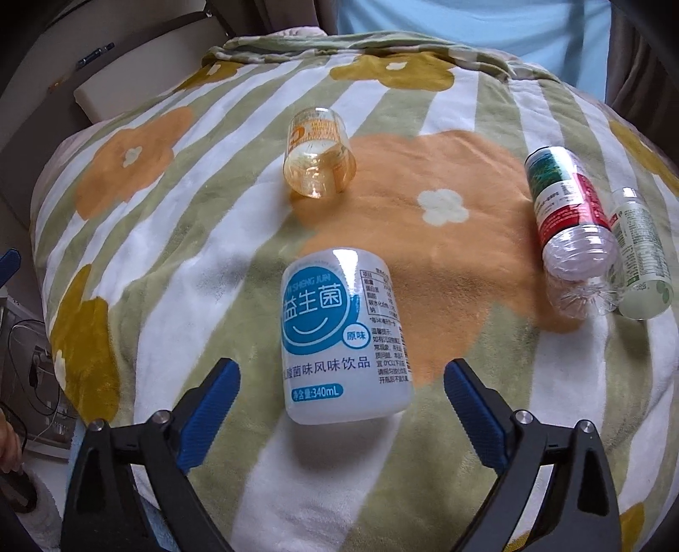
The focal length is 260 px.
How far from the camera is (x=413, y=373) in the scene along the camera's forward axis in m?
0.139

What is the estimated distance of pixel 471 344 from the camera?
0.451ft

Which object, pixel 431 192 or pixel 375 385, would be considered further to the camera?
pixel 431 192

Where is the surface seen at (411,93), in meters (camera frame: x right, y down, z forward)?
(0.109, -0.299, 0.304)

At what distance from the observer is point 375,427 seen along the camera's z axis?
127 mm

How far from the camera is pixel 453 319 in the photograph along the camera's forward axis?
148 millimetres

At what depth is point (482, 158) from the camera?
8.69 inches

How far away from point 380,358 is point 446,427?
6.4cm

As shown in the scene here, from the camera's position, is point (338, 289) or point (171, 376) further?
point (171, 376)

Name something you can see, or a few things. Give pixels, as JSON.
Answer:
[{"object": "transparent orange plastic cup", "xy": [317, 153]}]

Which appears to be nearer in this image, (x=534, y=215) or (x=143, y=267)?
(x=534, y=215)

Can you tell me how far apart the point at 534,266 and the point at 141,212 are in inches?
17.07

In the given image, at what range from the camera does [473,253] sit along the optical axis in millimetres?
165

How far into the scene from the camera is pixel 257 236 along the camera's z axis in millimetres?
206

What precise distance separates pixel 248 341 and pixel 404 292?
10.7cm

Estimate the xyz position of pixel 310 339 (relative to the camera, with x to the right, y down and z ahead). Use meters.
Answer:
(-0.012, 0.020, 0.104)

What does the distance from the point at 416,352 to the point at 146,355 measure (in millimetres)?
202

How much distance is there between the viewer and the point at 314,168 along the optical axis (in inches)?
8.03
